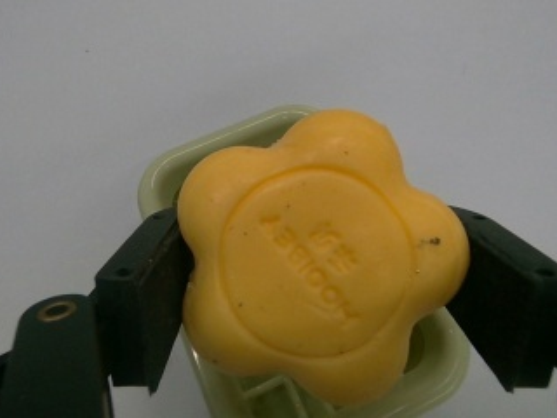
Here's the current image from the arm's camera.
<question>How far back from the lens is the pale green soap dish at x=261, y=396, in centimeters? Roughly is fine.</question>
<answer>Looks like 13 cm.</answer>
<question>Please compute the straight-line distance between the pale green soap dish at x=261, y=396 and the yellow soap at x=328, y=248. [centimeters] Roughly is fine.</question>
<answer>I get 8 cm.</answer>
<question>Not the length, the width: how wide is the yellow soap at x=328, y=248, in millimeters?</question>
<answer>roughly 53 mm</answer>
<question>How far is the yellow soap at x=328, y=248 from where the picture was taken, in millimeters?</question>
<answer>Approximately 70 mm.</answer>
